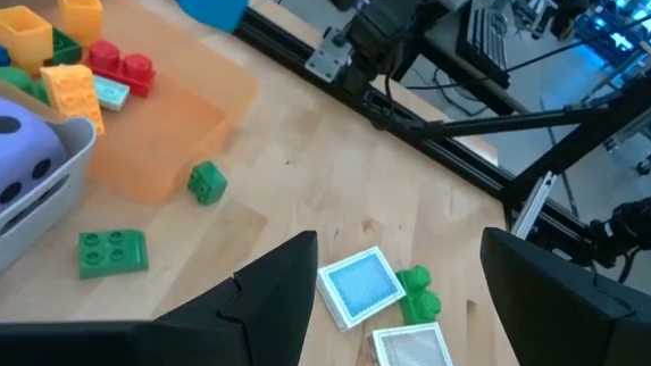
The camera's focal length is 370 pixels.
[request] If you tore the picture into two strips with a vertical tear separating the green block at (113, 250) from the white card pack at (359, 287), which strip would the white card pack be on, the right or left strip?
[reply] Right
[request] A person faces the camera. To push the green block at (113, 250) toward the white card pack, which way should they slide it, their right or left?
[reply] Left
[request] If pixel size alone were used to judge real size, would that method underestimate or overestimate the white card pack relative to the purple die at (32, 151)?
[reply] Underestimate
[request] Looking from the bottom of the picture upward, is the purple die at (32, 151) seen earlier than the white card pack?
[reply] No
[request] With y measured downward from the top of the image, whose center has the higher y number, the purple die at (32, 151) or the white card pack?
[reply] The white card pack
